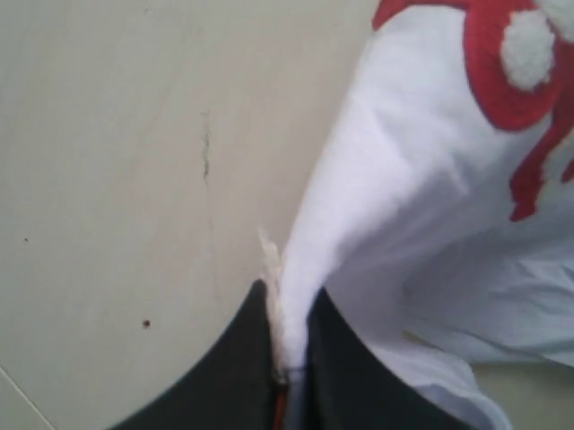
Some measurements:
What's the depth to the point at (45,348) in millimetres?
478 millimetres.
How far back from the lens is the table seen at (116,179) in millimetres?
426 millimetres.
